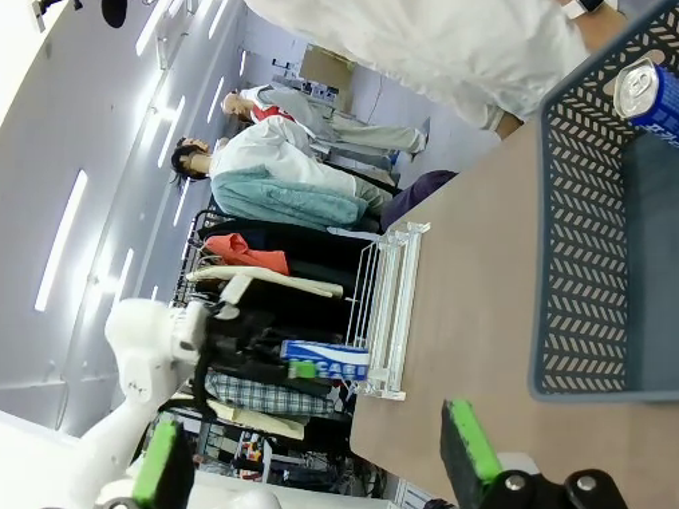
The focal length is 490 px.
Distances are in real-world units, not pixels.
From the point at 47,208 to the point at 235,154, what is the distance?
5.647ft

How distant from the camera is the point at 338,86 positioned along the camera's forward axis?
5.090m

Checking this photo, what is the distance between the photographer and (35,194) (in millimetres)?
2488

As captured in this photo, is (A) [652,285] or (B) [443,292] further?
(B) [443,292]

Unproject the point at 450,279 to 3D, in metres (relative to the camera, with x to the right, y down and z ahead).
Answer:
(0.206, 0.046, 0.883)

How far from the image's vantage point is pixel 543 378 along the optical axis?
15.36 inches

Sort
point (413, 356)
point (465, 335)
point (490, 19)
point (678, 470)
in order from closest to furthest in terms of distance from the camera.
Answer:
point (678, 470), point (490, 19), point (465, 335), point (413, 356)

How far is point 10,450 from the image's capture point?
3.810 ft

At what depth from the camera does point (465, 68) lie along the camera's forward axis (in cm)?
72.2

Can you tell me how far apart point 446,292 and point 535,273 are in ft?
0.870

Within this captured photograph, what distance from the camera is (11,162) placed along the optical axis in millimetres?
2162

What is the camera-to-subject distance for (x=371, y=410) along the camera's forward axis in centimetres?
108.5

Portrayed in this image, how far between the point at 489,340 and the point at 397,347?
1.137 ft

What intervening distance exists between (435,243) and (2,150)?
7.487 feet

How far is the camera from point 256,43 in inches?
203.93

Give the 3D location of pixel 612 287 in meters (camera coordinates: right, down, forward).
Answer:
(0.278, 0.033, 0.439)

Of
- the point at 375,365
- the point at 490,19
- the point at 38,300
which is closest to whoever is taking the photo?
the point at 490,19

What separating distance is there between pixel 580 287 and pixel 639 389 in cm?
11.8

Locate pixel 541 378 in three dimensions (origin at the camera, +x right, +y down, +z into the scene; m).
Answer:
(0.177, 0.108, 0.389)

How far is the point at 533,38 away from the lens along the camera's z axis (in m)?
0.649

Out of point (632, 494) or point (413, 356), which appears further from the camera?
point (413, 356)

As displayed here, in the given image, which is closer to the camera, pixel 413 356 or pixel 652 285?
pixel 652 285

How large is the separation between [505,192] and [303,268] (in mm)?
1088
